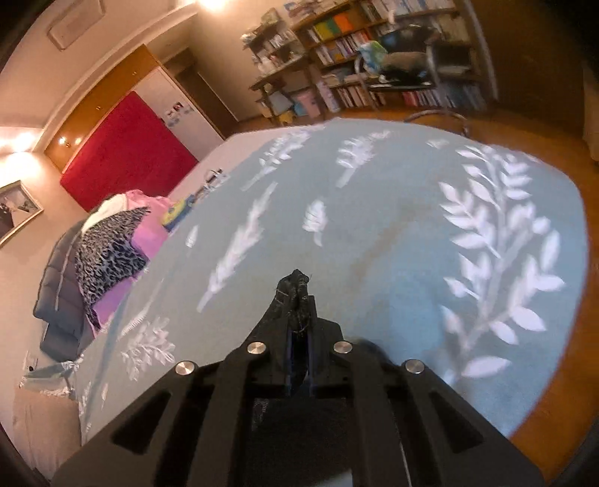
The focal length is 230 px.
From the viewpoint of this photo, pixel 150,327 is 50.2 cm away.
Seen from the camera, of pixel 344,256 and pixel 240,356 the further one is pixel 344,256.
Judging by eye, pixel 460,338 is 15.9 cm from the camera.
Pixel 256,249 appears at a camera distance of 43.9 cm.
